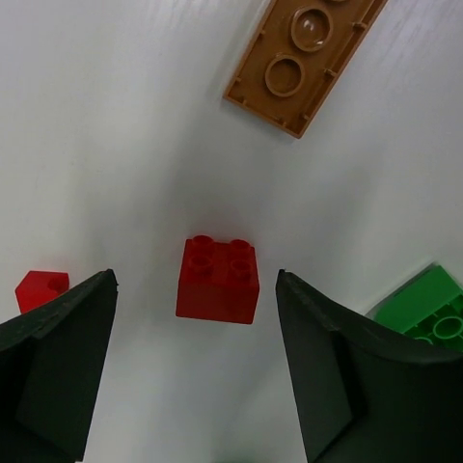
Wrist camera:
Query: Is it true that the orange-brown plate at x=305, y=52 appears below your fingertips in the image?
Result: No.
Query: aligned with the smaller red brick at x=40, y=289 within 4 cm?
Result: No
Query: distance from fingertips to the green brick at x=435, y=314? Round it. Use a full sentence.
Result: From the end effector fingertips to the green brick at x=435, y=314 it is 11 cm.
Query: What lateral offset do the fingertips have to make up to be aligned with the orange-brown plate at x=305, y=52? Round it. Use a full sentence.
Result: Measured left/right from the fingertips, the orange-brown plate at x=305, y=52 sits 4 cm right.
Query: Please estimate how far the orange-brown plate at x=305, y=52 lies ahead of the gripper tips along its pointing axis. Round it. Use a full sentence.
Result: Along the gripper's pointing direction, the orange-brown plate at x=305, y=52 lies ahead of the fingertips by 4 cm.
